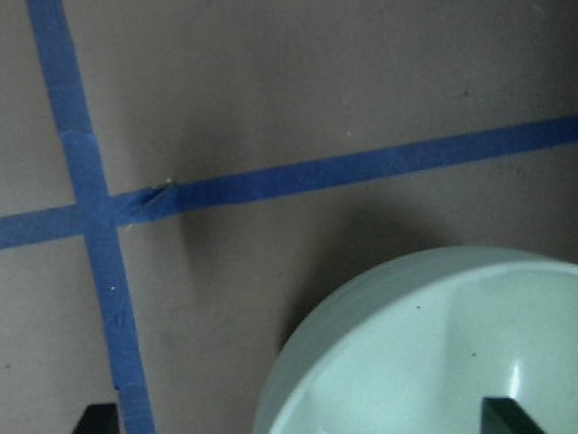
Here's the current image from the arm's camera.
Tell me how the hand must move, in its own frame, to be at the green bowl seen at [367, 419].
Right by 0.031 m, then down by 0.030 m, then forward by 0.056 m.
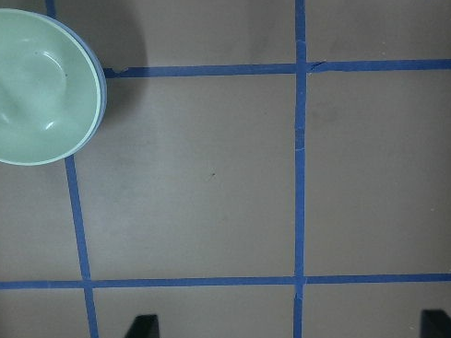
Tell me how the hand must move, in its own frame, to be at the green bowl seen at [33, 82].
Left by 0.236 m, then up by 0.113 m, then forward by 0.285 m.
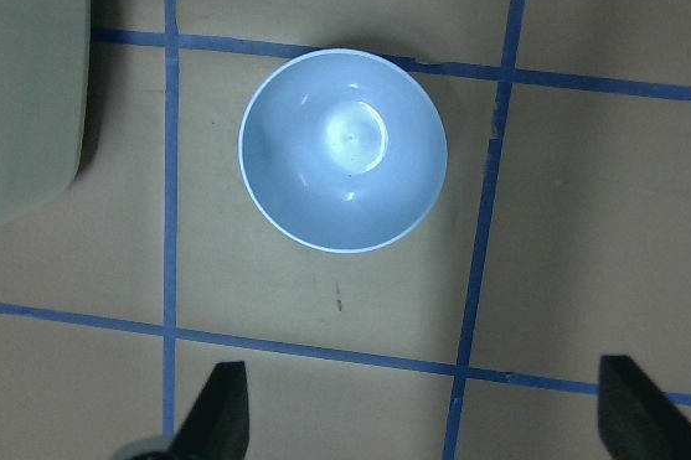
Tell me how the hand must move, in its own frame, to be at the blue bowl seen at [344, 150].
Left by 0.036 m, then up by 0.038 m, then forward by 0.266 m.
